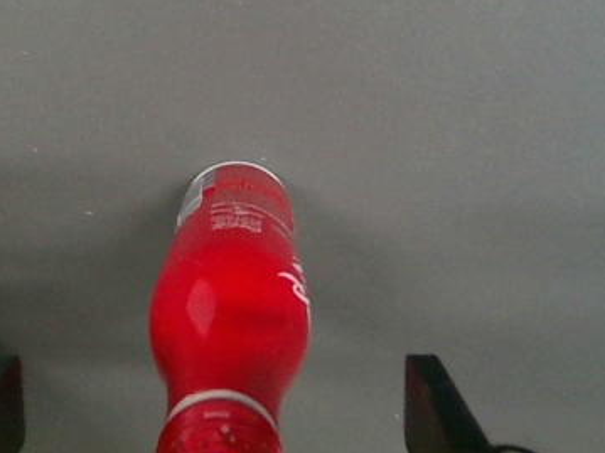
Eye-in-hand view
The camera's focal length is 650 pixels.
From the tips of the fingers, how far forward along the approach axis is the red bottle in mm? Leave out the unit.
27
Tell me the sideways distance I'd have to cover to line up with the red bottle. Measure in mm.
right: 5
